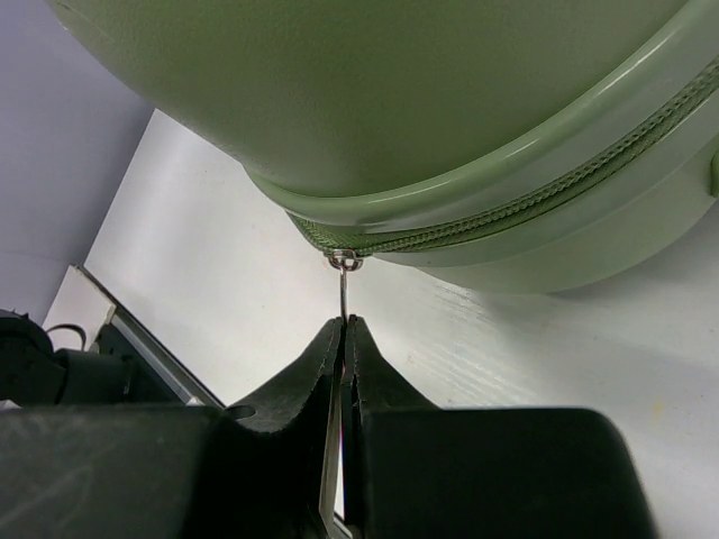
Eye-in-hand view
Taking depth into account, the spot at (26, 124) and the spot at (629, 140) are 668 mm apart.
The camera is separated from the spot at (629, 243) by 140 mm.
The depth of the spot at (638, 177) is 98 mm.
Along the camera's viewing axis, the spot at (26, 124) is 540 mm out.
